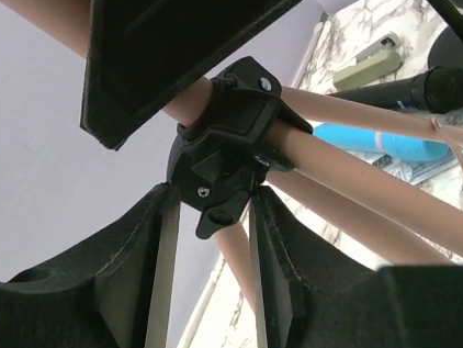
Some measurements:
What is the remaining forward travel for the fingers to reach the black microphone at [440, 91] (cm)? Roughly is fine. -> roughly 23 centimeters
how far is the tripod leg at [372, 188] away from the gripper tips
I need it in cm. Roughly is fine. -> roughly 5 centimeters
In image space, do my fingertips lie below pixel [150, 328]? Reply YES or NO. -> NO
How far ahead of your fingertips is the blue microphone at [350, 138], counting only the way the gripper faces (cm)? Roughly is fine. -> roughly 25 centimeters
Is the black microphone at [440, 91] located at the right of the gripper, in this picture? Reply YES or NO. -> YES
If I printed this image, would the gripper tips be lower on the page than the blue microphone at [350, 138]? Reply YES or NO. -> YES
